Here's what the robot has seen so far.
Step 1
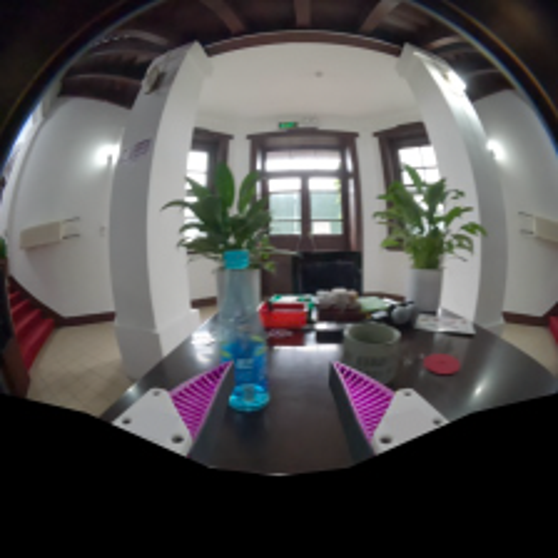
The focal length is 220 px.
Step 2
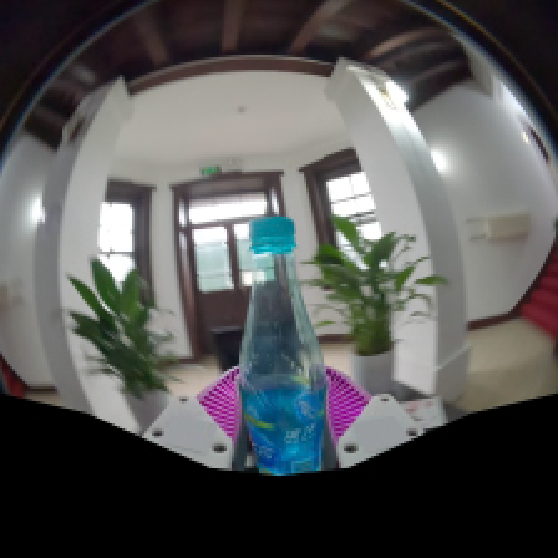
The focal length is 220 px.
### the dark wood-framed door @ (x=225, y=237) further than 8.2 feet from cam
Yes.

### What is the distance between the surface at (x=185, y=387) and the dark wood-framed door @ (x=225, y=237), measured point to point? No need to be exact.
9 feet.

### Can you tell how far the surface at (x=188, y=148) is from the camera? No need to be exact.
9 feet.

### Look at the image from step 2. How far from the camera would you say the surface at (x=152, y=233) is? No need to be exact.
11 feet.

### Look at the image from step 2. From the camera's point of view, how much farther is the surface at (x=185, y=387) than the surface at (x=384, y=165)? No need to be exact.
4 feet.

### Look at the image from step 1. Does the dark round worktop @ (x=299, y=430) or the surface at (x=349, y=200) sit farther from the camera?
The surface at (x=349, y=200).

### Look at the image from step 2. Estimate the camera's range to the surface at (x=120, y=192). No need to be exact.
9 feet.

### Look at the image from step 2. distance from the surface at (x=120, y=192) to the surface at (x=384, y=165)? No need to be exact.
12 feet.

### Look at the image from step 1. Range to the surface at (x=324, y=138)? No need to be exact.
11 feet.

